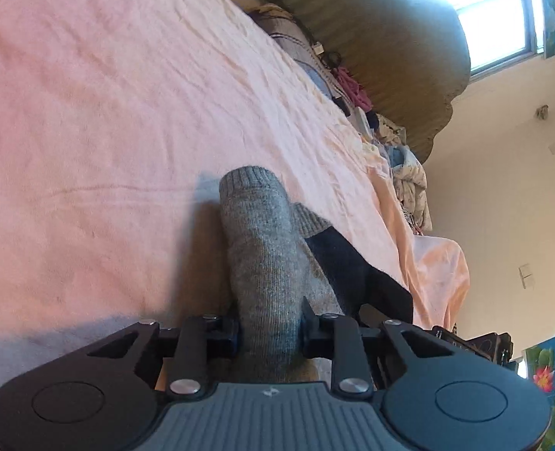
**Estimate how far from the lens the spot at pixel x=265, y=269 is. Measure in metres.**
Depth: 0.119 m.

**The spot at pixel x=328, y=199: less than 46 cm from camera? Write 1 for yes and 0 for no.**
1

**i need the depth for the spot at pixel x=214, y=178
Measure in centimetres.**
I'd estimate 19.1 cm.

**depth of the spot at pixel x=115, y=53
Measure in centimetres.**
I'd estimate 14.8 cm.

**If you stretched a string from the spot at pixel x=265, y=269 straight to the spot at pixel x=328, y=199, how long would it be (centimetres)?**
I get 24.5 cm.

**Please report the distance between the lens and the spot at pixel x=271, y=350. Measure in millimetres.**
Approximately 101 mm.

